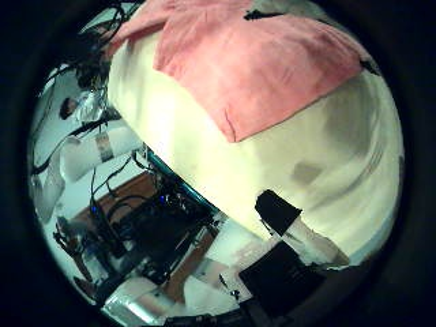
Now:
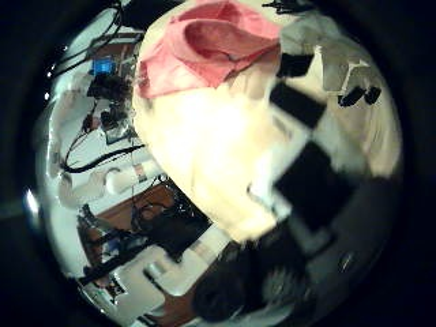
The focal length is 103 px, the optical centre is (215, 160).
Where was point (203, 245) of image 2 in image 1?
[223, 267]
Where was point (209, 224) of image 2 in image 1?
[214, 221]
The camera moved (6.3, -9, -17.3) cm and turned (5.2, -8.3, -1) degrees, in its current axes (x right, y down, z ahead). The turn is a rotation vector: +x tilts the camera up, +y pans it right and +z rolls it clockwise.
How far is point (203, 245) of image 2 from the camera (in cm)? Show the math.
Same point in image 1: (223, 267)
Lens distortion: too large to triangulate
Depth by eye ≈ 27.1 cm
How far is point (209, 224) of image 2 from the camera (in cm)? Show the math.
Same point in image 1: (214, 221)
Lens distortion: too large to triangulate
Depth by eye ≈ 43.6 cm
